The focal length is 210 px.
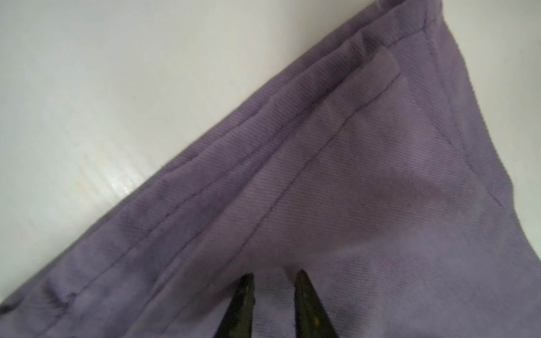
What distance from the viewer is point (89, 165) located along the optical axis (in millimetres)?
80

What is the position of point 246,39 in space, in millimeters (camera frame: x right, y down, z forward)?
(-10, -49, 82)

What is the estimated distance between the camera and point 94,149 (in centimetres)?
7.9

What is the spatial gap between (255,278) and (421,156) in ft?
0.315

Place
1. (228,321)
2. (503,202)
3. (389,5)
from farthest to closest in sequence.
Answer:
(503,202) > (389,5) > (228,321)

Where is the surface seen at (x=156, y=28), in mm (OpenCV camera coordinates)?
(-43, -49, 76)

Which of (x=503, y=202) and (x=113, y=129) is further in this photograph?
(x=503, y=202)

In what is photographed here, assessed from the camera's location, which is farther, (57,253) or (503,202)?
(503,202)

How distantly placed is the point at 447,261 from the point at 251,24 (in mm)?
151

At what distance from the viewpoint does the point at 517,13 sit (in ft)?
0.338

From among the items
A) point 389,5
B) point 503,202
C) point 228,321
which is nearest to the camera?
point 228,321

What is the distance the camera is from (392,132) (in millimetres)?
96

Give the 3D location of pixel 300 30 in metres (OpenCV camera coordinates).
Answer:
(0.013, -0.055, 0.086)

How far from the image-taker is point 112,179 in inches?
3.24

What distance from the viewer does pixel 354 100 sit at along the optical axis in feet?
0.299

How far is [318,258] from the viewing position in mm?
98

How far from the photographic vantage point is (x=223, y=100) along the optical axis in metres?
0.085

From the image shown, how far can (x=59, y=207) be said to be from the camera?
8.1cm

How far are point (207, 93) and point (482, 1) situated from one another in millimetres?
141

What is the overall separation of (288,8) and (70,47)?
0.082 metres

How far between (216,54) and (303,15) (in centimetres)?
4.0

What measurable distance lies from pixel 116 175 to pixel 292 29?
0.090m

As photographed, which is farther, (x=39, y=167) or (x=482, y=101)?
(x=482, y=101)
